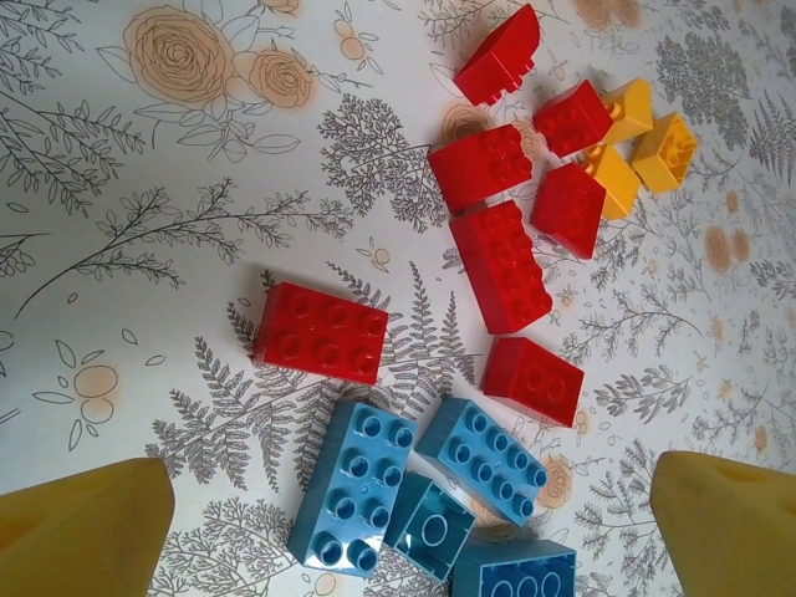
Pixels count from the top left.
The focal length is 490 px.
**in the cam frame, jaws up or down toward the light blue lego @ 429,527
Tell me briefly.**
Go down to aim at the light blue lego @ 429,527.

**in the cam frame, jaws up or down toward the blue brick @ 341,522
Tell me briefly.**
Go down to aim at the blue brick @ 341,522.

**Distance of the red lego @ 316,332 from the gripper fingertips? Tell me briefly.**
My estimate: 10.4 centimeters.

**How far back from the lens is the blue brick @ 341,522? Tell me briefly.**
The depth is 18.7 centimeters.

